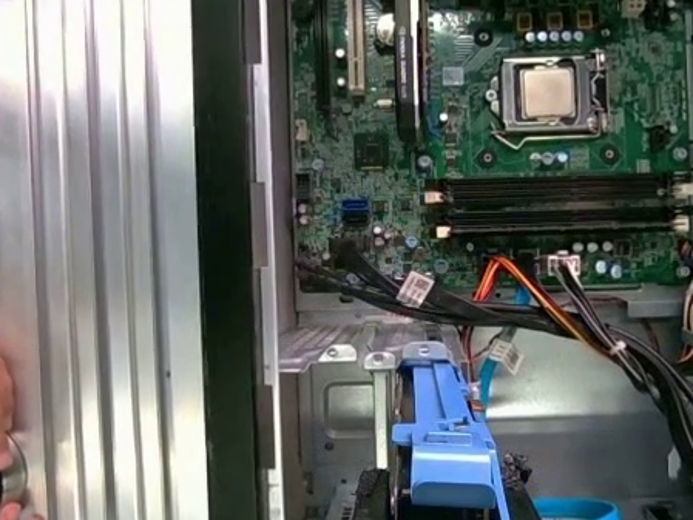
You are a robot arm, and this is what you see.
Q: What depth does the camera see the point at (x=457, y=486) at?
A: 12.3 centimetres
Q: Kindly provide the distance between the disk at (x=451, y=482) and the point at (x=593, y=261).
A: 27.3 centimetres
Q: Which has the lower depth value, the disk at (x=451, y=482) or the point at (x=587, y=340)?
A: The disk at (x=451, y=482)
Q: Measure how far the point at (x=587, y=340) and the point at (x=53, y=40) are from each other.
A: 38.6 centimetres
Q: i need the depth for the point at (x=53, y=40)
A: 41.9 centimetres
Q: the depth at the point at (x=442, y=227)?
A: 35.3 centimetres
